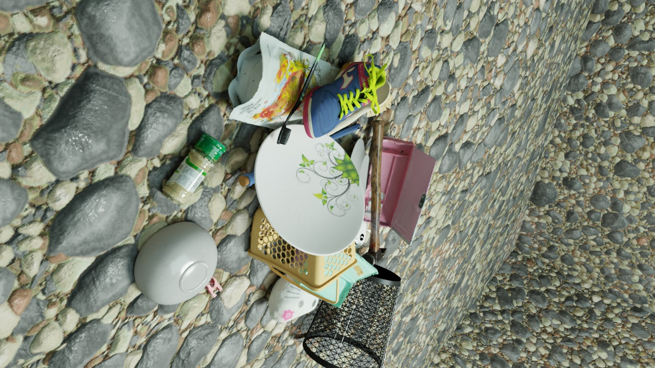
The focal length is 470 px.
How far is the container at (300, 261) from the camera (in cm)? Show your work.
Opposite edges: (251, 225), (354, 264)
Real size ≈ 20.9 cm
Apparent size = sqrt((354 - 251)^2 + (264 - 225)^2) = 110 px
Distance from the camera = focal length * real size / apparent size = 470 * 20.9 / 110 = 89.3 cm
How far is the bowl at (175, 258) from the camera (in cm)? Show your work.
Opposite edges: (134, 263), (217, 262)
Real size ≈ 13.0 cm
Apparent size = sqrt((217 - 134)^2 + (263 - 262)^2) = 83 px
Distance from the camera = focal length * real size / apparent size = 470 * 13.0 / 83 = 73.6 cm
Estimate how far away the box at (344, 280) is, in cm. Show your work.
Opposite edges: (296, 285), (377, 272)
Real size ≈ 17.6 cm
Apparent size = sqrt((377 - 296)^2 + (285 - 272)^2) = 82 px
Distance from the camera = focal length * real size / apparent size = 470 * 17.6 / 82 = 100.9 cm
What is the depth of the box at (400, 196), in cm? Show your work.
Opposite edges: (411, 141), (383, 226)
Real size ≈ 21.4 cm
Apparent size = sqrt((411 - 383)^2 + (226 - 141)^2) = 89 px
Distance from the camera = focal length * real size / apparent size = 470 * 21.4 / 89 = 113.0 cm
